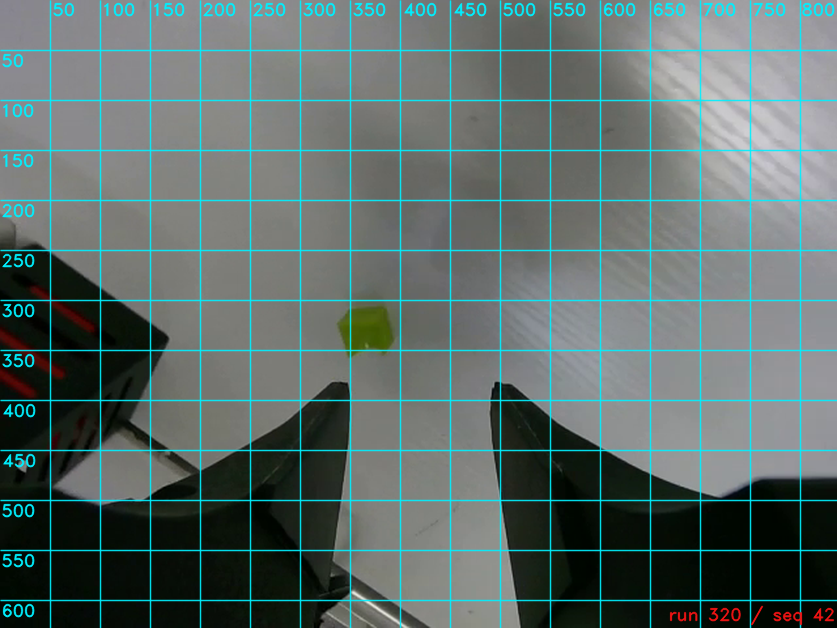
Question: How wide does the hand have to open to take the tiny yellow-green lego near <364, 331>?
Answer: approx. 2 cm

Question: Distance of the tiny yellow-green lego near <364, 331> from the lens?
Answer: approx. 20 cm

